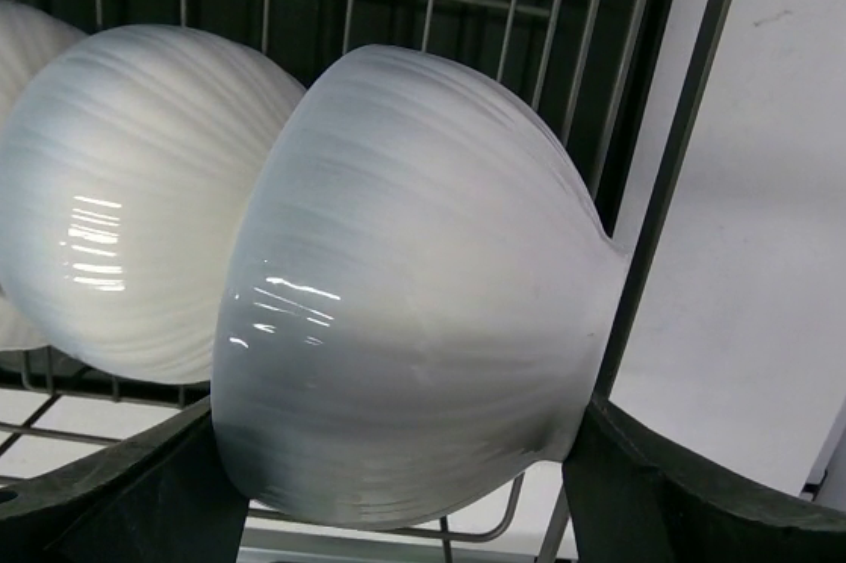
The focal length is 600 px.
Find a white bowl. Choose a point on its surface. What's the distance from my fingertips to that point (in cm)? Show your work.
Where the fingertips would meet: at (407, 391), depth ≈ 14.9 cm
White bowl: at (133, 147), depth ≈ 14.9 cm
Forward = object depth − fingertip depth = 14.9 − 14.9 = 0.0 cm
Right of the fingertips ≈ -6.9 cm
Down from the fingertips ≈ -6.1 cm
Distance = √(forward² + right² + down²) = √(0.0² + (-6.9)² + (-6.1)²) = 9.2 cm
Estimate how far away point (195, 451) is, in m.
0.107
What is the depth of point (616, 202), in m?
0.263
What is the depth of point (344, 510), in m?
0.114
